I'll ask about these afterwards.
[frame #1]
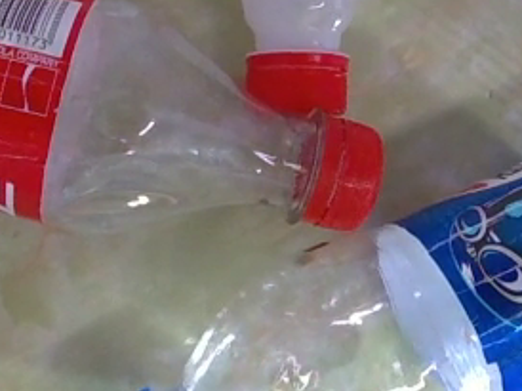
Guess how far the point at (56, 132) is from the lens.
About 16.8 cm

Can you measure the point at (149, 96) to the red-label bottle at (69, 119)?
About 2.2 cm

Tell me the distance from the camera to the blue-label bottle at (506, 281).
About 18.6 cm

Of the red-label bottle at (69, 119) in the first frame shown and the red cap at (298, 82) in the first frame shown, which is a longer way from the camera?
The red cap

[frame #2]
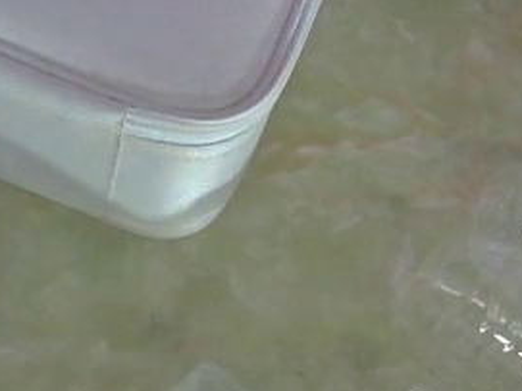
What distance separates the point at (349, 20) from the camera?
About 46.9 cm

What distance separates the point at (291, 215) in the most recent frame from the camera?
About 38.9 cm

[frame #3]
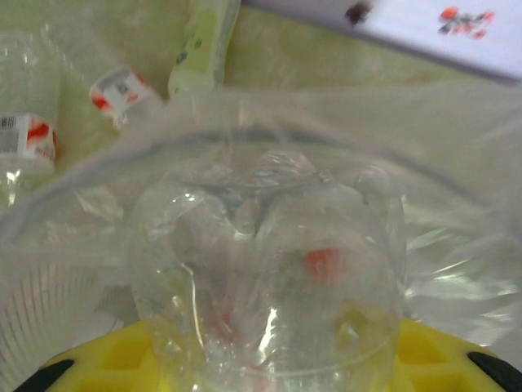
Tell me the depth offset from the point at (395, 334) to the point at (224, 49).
About 33.0 cm

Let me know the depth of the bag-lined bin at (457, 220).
About 41.3 cm

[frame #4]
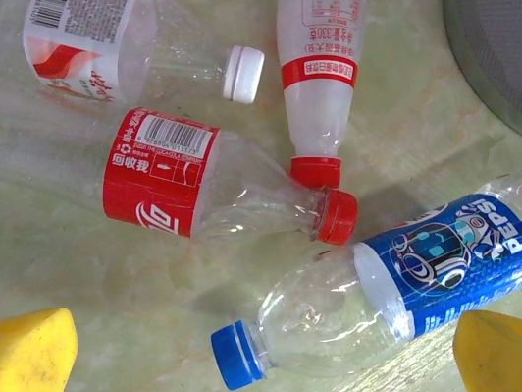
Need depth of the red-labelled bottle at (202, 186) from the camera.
About 18.3 cm

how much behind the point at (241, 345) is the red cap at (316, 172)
About 3.4 cm

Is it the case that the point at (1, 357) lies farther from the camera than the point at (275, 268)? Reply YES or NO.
NO

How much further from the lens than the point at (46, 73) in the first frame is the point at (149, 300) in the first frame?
About 6.0 cm

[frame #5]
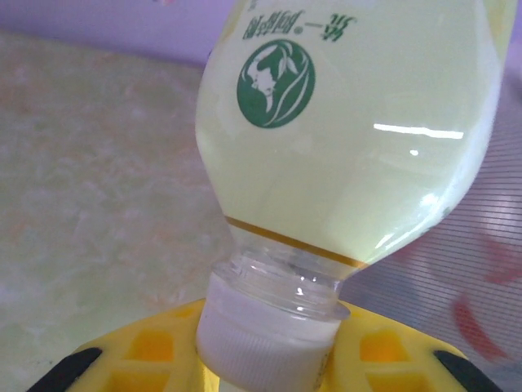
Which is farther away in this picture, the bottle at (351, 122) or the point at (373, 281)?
The point at (373, 281)

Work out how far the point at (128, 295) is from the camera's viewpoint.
About 27.0 cm

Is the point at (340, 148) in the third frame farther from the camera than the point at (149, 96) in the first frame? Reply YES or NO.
YES

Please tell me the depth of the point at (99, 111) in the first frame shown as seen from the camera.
About 17.3 cm

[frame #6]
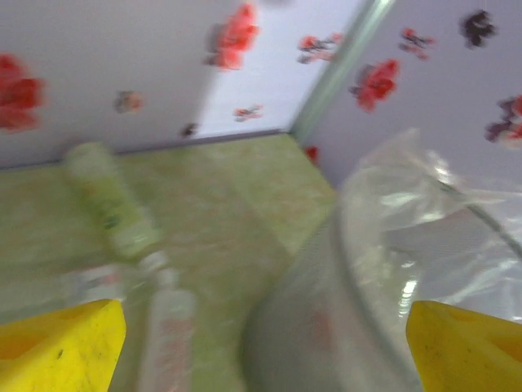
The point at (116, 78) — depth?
About 47.2 cm

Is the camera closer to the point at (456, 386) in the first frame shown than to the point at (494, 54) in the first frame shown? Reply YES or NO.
YES

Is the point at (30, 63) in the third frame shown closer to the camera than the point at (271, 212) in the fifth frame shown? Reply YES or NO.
NO

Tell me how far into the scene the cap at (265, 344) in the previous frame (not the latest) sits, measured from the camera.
About 6.0 cm

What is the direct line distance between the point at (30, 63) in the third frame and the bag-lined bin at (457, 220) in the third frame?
About 60.0 cm

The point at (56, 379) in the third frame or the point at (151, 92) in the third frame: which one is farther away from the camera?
The point at (151, 92) in the third frame

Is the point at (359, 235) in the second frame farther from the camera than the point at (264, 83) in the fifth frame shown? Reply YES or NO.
YES

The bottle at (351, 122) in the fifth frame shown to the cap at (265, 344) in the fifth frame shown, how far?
About 4.4 cm

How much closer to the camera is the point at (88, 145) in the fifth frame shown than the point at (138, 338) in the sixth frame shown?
6.5 cm

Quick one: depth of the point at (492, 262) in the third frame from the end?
About 19.3 cm

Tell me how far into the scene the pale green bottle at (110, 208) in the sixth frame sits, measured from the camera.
About 43.5 cm

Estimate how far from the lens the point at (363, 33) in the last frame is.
About 65.6 cm

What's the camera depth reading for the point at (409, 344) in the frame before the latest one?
About 6.4 cm

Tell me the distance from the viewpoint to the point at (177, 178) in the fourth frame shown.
About 18.2 cm

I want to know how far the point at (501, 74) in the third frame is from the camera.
About 47.8 cm

